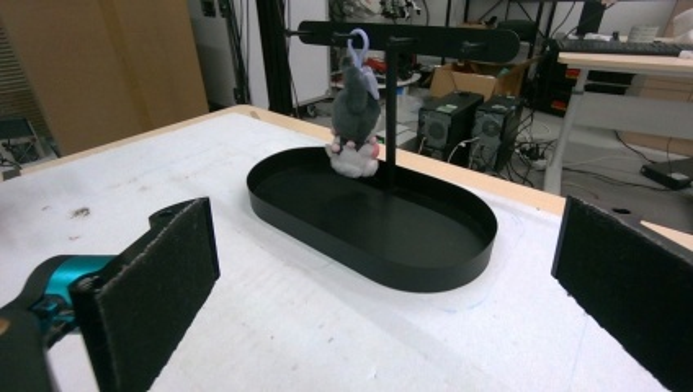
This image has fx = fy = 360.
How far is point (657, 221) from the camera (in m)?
1.46
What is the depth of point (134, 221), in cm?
40.3
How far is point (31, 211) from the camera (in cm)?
42.5
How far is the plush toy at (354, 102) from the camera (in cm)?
39.3
